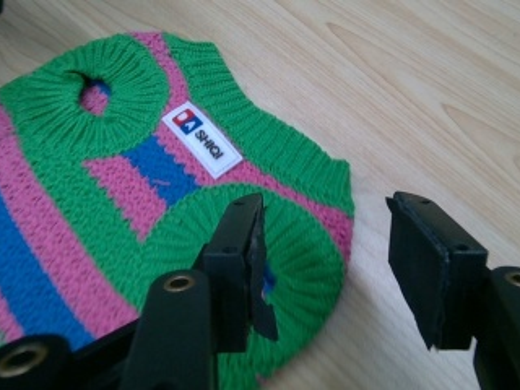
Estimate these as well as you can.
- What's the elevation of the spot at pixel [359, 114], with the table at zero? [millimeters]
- Approx. 0 millimetres.
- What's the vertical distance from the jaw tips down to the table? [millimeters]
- Approx. 24 millimetres.
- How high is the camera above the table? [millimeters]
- Approx. 127 millimetres.
